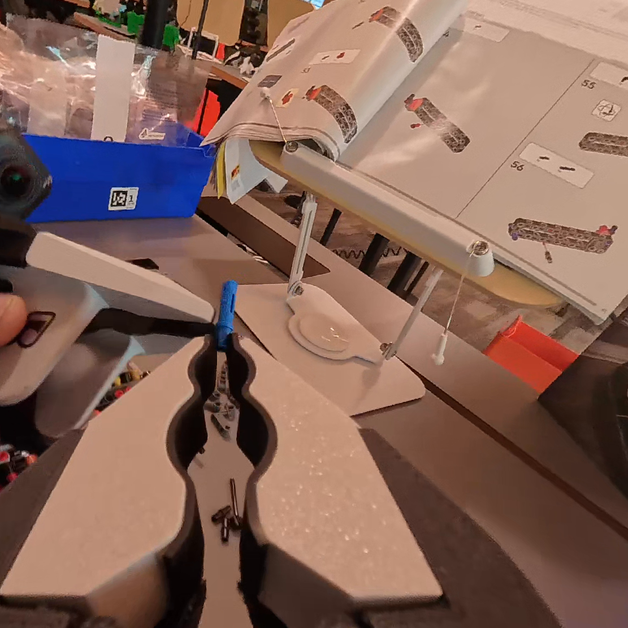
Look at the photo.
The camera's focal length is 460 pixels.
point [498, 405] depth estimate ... 0.58 meters.
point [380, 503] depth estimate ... 0.08 meters.
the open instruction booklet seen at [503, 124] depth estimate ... 0.45 meters.
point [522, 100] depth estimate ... 0.46 meters.
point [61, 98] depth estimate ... 0.52 meters.
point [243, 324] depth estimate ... 0.51 meters.
